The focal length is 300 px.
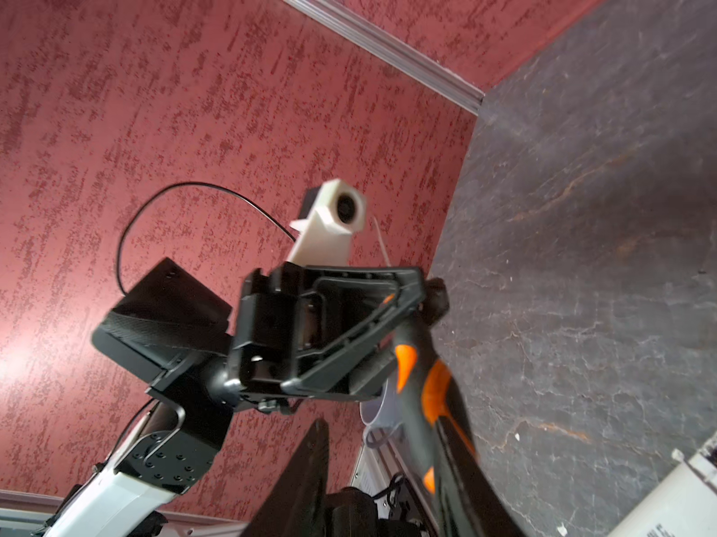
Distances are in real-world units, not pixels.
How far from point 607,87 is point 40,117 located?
0.883m

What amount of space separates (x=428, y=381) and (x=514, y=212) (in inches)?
15.81

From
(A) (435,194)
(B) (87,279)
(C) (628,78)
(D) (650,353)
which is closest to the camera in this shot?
(D) (650,353)

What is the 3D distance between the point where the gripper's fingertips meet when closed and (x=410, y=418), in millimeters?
27

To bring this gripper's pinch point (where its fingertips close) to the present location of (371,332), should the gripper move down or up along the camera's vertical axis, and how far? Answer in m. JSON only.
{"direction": "up", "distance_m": 0.019}

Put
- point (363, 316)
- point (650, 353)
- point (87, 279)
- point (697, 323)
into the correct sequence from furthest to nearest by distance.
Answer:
point (87, 279) → point (650, 353) → point (697, 323) → point (363, 316)

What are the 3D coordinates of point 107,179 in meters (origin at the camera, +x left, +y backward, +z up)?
(0.457, -0.578, 0.153)

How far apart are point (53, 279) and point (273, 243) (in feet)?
1.239

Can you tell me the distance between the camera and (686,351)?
21.0 cm

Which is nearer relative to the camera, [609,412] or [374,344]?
[374,344]

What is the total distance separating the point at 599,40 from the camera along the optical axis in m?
0.380

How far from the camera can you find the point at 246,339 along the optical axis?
161 mm

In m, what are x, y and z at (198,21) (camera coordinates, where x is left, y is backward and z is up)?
(0.310, -0.596, 0.452)

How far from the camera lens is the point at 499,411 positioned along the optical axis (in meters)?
0.359

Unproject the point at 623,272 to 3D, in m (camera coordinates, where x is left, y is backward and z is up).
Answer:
(-0.249, -0.269, -0.003)

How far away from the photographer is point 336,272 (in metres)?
0.176

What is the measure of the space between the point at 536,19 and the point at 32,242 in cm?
94.3

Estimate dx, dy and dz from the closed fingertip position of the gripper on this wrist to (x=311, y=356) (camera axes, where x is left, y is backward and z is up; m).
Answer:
(0.028, -0.064, 0.005)

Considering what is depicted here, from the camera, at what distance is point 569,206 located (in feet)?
1.146

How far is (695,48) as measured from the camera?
0.263 m

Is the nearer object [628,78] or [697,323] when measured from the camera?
[697,323]

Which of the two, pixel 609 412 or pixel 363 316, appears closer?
pixel 363 316

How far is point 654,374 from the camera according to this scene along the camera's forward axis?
0.225 meters

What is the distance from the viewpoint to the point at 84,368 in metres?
0.584

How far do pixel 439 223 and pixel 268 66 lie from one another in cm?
48.9

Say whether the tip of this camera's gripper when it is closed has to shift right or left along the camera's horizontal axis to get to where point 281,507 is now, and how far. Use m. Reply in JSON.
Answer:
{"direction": "left", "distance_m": 0.021}

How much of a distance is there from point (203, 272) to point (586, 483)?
0.641 meters
